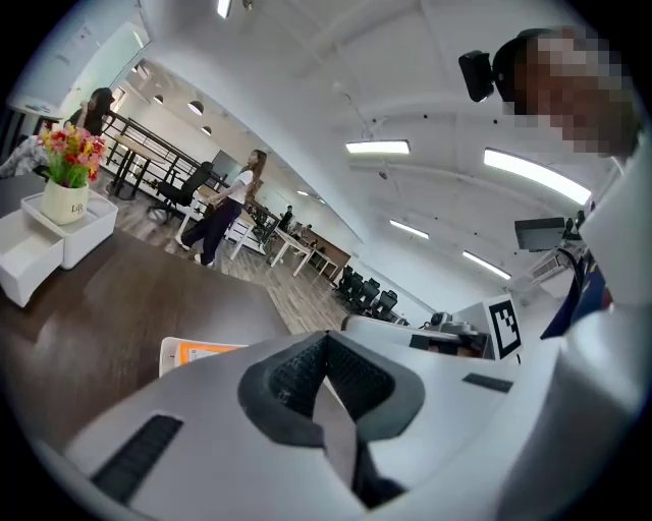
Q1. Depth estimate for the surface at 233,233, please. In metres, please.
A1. ~3.21 m.

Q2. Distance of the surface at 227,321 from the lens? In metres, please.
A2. ~0.39 m.

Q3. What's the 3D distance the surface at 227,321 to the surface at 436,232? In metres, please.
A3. ~5.13 m.

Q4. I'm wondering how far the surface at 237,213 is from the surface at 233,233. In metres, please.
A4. ~1.89 m.

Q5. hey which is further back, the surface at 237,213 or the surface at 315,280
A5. The surface at 315,280.

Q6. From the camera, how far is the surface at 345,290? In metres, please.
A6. ~4.67 m.

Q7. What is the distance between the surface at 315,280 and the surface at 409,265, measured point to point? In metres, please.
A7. ~3.13 m.

